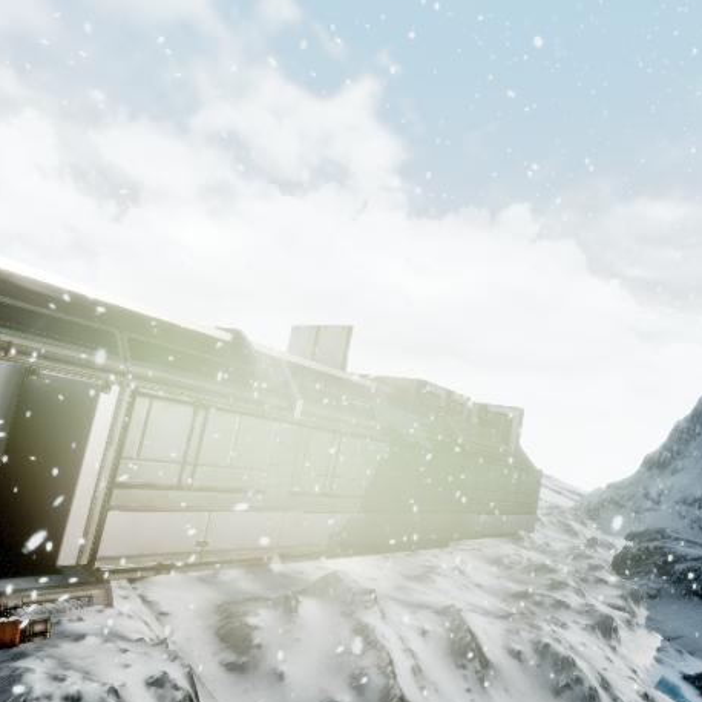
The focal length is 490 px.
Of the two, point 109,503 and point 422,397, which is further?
point 422,397

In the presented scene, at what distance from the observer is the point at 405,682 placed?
629 cm

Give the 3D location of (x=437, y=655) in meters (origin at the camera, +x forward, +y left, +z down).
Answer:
(7.27, -1.30, 4.63)

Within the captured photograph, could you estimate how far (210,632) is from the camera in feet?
21.8

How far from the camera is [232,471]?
347 inches

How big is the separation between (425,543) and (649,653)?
18.8 feet

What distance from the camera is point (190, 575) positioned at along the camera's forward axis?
8.13 meters

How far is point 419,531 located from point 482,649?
5.91m

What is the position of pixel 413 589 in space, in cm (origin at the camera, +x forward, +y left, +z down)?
(991, -127, 493)

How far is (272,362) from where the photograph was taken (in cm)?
1122

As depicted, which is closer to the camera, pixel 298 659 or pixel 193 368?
pixel 298 659

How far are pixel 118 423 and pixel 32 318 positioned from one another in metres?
5.54

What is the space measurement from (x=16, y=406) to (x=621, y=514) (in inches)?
1328

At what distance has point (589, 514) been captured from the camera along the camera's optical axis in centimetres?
3147

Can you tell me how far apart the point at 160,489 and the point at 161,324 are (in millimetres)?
4135

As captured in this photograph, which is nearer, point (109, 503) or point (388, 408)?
point (109, 503)

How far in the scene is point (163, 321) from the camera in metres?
10.8

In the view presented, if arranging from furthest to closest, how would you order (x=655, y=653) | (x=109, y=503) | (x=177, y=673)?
1. (x=655, y=653)
2. (x=109, y=503)
3. (x=177, y=673)

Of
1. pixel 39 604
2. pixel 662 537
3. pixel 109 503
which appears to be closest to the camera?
pixel 39 604

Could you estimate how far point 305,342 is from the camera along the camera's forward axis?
21346mm

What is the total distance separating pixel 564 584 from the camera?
12411mm

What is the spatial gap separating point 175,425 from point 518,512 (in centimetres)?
1533

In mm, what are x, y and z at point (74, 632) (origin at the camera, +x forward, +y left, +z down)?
(5395, 3153, 3224)
